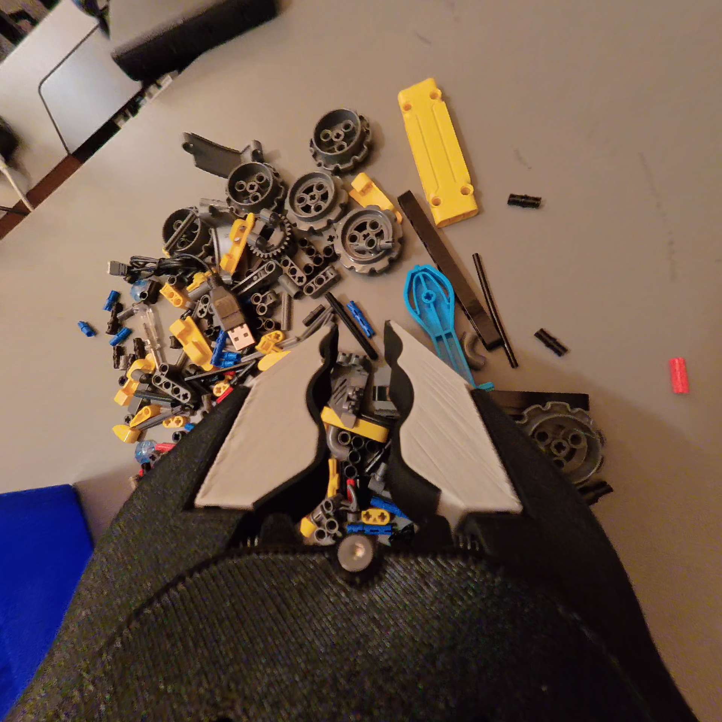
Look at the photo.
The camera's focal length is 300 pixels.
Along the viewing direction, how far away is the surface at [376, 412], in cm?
That's 16.7 centimetres.

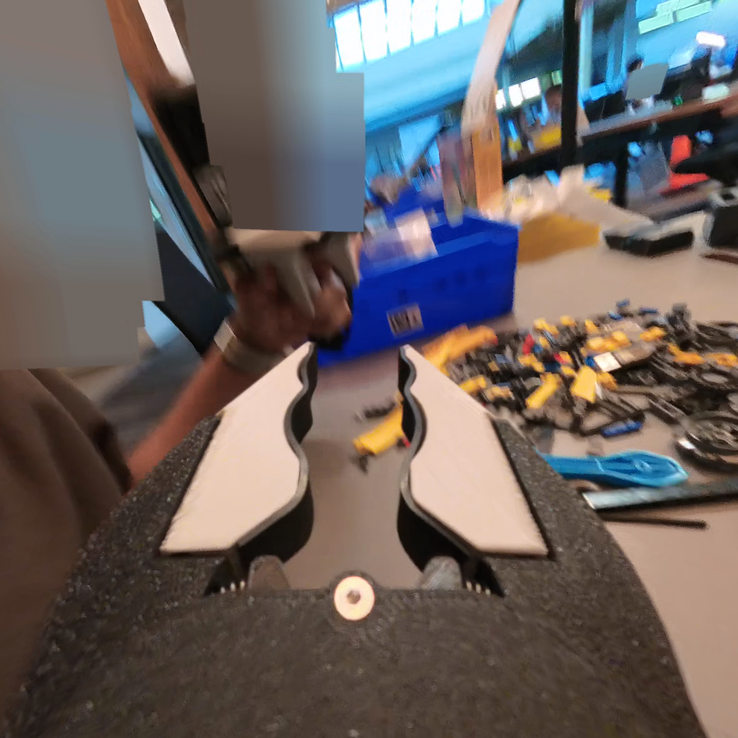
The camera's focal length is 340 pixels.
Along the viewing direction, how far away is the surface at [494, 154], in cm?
That's 76.0 centimetres.

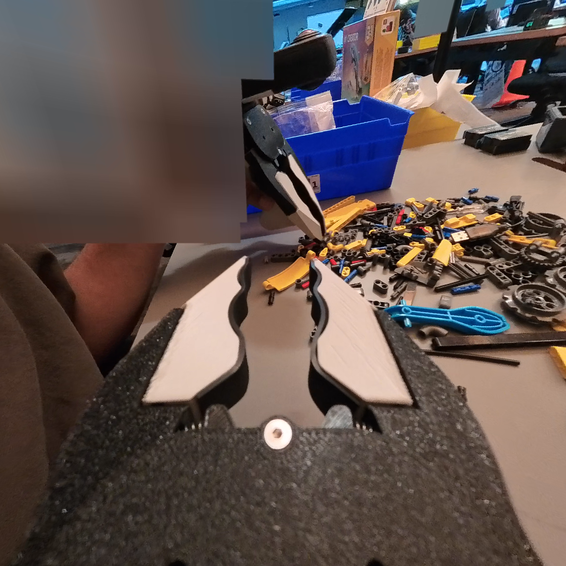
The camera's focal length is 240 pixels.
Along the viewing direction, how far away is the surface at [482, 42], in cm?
That's 173.1 centimetres.

